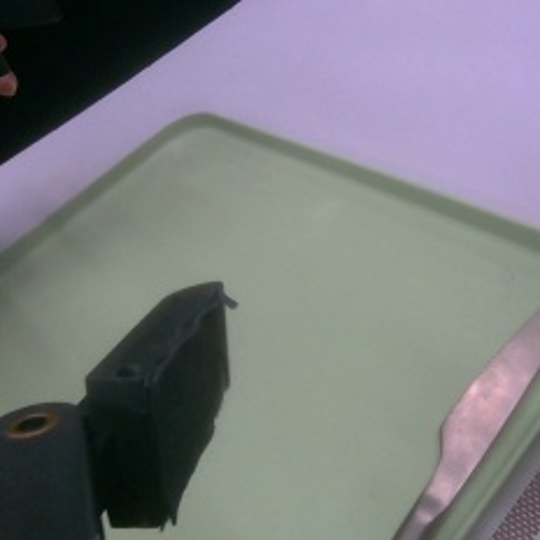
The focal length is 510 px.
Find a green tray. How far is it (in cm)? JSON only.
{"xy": [387, 282], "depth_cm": 26.3}
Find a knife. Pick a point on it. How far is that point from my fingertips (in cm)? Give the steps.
Where the fingertips would meet: pixel (383, 308), depth ≈ 11.2 cm
Knife: pixel (480, 413), depth ≈ 20.3 cm
Forward = object depth - fingertip depth = 20.3 - 11.2 = 9.1 cm
Right of the fingertips ≈ 4.6 cm
Down from the fingertips ≈ 4.7 cm
Distance = sqrt(forward^2 + right^2 + down^2) = sqrt(9.1^2 + 4.6^2 + 4.7^2) = 11.2 cm
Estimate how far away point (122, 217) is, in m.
0.37
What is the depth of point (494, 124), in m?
0.32
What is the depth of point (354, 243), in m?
0.29
